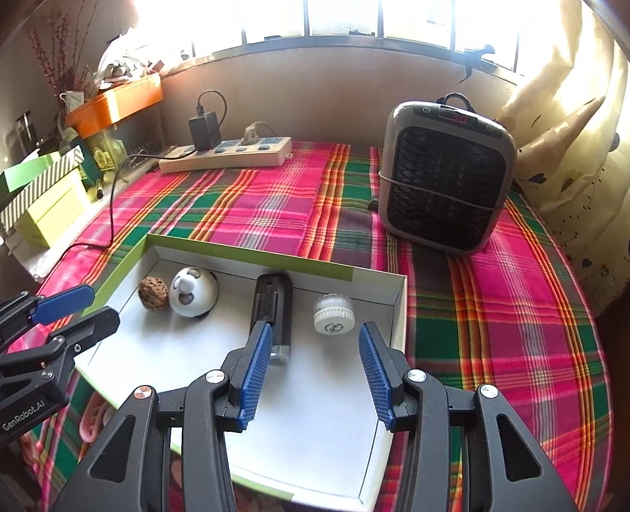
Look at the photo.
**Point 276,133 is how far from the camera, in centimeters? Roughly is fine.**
Approx. 49 centimeters.

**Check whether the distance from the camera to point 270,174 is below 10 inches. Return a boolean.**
False

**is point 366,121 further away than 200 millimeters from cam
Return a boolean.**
True

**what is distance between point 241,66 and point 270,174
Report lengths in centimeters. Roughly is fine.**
Approx. 30 centimeters.

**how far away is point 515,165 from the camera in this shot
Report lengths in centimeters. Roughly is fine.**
Approx. 15 centimeters.

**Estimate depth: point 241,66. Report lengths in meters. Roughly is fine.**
Approx. 0.40 meters.

